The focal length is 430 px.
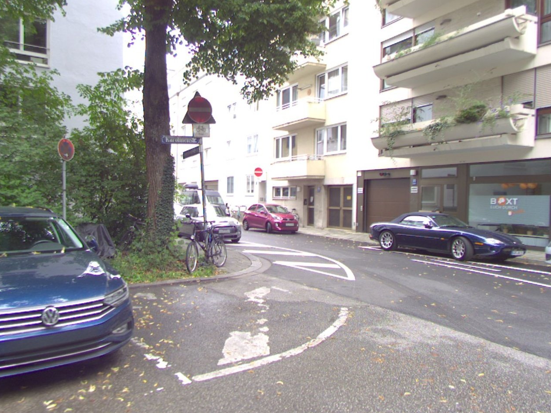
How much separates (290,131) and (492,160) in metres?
12.3

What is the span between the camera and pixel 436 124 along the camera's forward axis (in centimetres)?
1531

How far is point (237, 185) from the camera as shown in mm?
32598

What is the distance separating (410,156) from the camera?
1874 centimetres

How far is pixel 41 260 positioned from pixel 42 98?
7087 mm

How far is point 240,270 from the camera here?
9572 millimetres

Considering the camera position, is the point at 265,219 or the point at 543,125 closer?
the point at 543,125

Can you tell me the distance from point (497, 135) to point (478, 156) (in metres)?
2.18

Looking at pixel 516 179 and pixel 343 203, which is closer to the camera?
pixel 516 179

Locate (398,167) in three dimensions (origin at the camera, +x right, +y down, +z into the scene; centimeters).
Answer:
(514, -160, 1932)

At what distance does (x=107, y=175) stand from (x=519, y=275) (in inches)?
410

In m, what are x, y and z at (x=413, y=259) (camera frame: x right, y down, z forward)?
(3.48, 1.30, 11.72)

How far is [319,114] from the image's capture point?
22931 millimetres

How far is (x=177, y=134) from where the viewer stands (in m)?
9.38

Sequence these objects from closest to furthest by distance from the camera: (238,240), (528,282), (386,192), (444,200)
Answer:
(528,282) < (238,240) < (444,200) < (386,192)

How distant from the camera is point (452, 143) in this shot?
15.5 metres

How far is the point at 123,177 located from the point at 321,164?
12.5 meters

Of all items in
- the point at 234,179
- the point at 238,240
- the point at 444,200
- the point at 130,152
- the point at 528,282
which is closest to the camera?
the point at 528,282

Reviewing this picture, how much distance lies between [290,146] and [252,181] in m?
7.52

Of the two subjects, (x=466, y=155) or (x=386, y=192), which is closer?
(x=466, y=155)

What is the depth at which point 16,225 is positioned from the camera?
14.9 feet

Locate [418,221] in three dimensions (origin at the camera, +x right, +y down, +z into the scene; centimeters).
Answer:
(437, 45, 1421)

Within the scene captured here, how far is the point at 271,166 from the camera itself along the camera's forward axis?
2557 centimetres
